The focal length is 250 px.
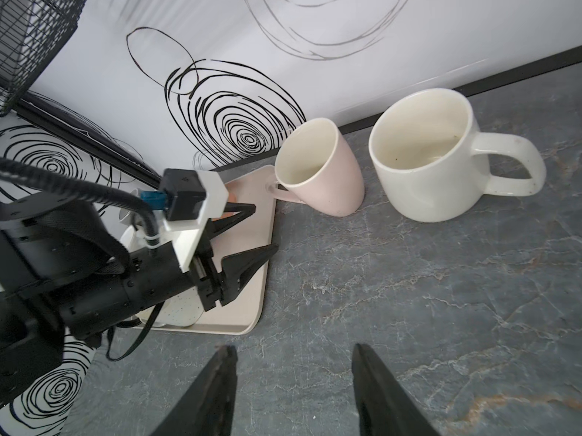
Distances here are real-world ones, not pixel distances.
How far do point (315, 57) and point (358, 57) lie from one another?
0.194ft

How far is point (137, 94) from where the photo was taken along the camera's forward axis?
1.685 feet

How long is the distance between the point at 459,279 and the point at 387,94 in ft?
0.850

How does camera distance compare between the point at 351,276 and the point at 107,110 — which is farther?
the point at 107,110

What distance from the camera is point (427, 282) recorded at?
237 millimetres

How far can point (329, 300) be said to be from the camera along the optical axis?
0.292 meters

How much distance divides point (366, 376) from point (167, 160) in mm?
767

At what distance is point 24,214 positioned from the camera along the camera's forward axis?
0.572 feet

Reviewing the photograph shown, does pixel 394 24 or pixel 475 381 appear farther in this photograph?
pixel 394 24

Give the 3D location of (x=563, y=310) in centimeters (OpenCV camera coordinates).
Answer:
(19.6, 6.3, 17.7)

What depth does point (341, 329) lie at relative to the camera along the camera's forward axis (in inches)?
10.62

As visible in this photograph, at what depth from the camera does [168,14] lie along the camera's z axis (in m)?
0.346

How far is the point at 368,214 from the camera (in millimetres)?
305

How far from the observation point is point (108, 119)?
0.624 m

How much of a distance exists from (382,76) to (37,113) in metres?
0.776

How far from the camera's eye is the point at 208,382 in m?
0.072

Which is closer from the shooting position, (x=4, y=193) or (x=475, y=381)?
(x=475, y=381)

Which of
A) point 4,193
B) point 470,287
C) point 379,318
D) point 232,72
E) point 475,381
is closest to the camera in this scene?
point 475,381

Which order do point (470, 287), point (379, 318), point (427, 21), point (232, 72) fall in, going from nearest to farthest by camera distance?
point (470, 287) → point (379, 318) → point (427, 21) → point (232, 72)

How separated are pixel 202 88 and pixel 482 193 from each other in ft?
1.479

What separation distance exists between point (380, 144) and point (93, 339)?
0.325 metres

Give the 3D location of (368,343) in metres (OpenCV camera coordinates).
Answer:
(0.078, 0.117, 0.248)

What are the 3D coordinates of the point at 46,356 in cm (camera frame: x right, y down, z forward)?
(-19.3, 10.2, 19.9)
